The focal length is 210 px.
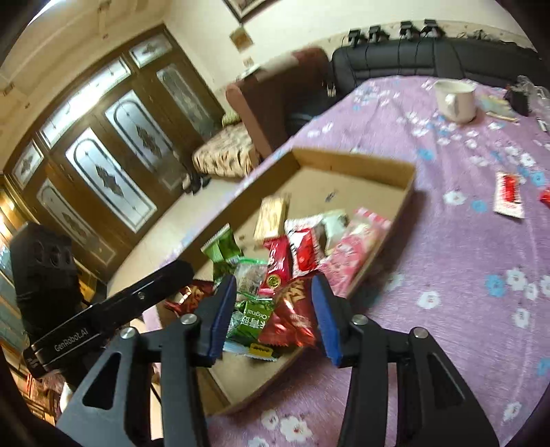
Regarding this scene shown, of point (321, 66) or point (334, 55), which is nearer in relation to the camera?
point (334, 55)

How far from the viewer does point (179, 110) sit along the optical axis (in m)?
2.470

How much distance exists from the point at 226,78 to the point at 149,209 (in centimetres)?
213.6

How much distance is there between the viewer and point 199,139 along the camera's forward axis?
2.816 meters

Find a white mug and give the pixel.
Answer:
(455, 100)

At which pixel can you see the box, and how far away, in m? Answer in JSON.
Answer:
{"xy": [354, 162], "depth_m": 0.240}

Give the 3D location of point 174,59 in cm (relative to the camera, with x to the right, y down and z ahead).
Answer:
(-144.4, -246.5, 210.6)

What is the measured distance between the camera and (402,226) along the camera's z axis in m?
0.180

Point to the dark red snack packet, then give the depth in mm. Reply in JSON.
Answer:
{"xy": [292, 316], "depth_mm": 127}

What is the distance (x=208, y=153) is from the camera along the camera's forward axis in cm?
211.5

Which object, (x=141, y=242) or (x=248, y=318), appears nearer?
(x=248, y=318)

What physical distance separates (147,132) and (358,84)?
8.474 feet

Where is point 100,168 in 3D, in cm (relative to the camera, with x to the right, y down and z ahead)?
(-226.4, -76.9, 200.1)

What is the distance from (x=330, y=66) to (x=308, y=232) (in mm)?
1677

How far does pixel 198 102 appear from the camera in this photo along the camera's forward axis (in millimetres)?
2608

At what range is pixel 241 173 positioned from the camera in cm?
181.8

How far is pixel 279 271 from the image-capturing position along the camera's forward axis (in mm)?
190

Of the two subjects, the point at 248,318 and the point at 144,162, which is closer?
the point at 248,318

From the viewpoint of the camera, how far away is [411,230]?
17.2 centimetres

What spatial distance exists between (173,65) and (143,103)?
74.1 cm
